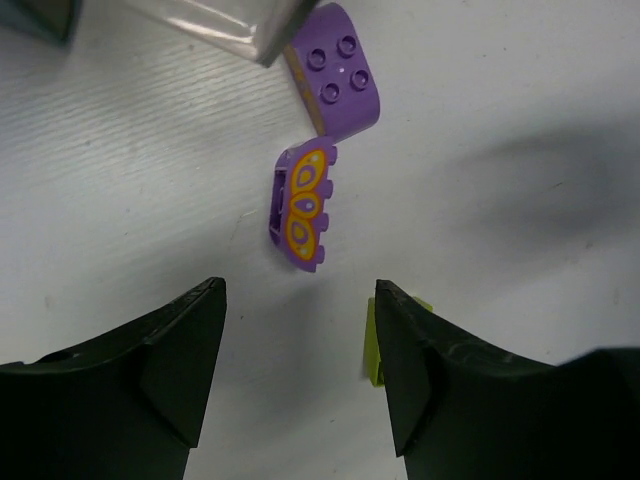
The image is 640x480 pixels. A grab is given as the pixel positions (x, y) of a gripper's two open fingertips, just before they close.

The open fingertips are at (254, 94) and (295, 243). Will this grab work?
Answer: No

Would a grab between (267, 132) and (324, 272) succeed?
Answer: Yes

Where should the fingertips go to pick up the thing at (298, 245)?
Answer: [[251, 197], [340, 205]]

